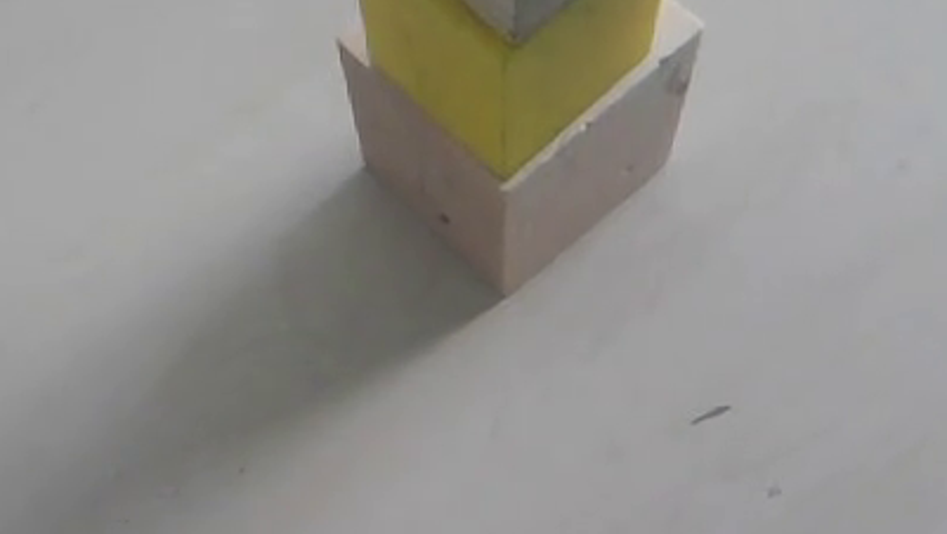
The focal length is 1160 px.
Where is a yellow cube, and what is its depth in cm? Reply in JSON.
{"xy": [504, 98], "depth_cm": 30.4}
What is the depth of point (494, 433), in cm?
40.2
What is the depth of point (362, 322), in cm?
42.1
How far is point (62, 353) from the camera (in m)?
0.435
